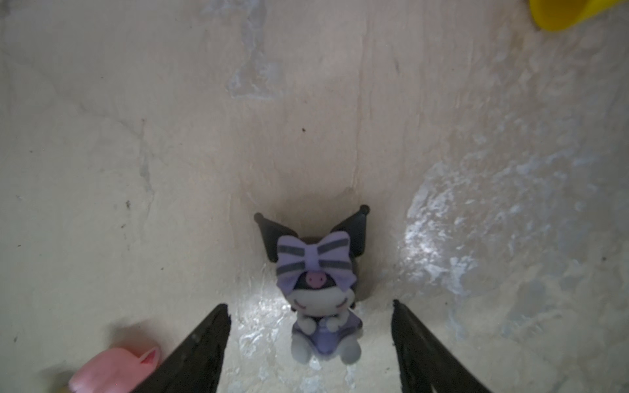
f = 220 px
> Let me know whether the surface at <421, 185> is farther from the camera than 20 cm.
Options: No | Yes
No
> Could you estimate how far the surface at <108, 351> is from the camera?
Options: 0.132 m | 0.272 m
0.132 m
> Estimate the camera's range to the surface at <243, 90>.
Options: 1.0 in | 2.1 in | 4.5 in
4.5 in
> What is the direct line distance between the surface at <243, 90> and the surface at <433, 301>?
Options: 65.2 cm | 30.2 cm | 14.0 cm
14.0 cm
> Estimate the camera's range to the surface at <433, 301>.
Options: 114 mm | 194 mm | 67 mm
114 mm
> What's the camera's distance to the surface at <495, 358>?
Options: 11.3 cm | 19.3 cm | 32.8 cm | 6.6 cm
11.3 cm
